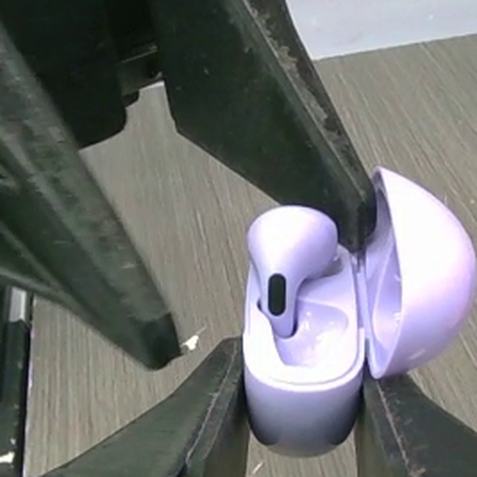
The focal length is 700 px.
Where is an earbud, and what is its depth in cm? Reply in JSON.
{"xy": [292, 242], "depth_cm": 12.4}
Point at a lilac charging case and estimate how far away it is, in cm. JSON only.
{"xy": [386, 308], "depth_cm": 11.6}
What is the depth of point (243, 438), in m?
0.131
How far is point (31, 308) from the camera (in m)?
0.464
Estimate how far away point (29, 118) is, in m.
0.110
